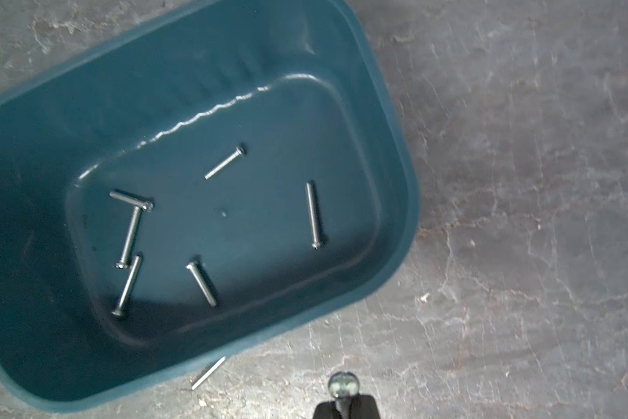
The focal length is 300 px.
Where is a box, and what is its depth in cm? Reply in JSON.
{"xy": [13, 234], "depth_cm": 18.7}
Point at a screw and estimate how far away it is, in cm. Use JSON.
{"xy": [343, 385], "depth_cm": 9.6}
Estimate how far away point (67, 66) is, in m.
0.159
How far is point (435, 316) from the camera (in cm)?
21.0
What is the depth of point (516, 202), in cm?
20.7
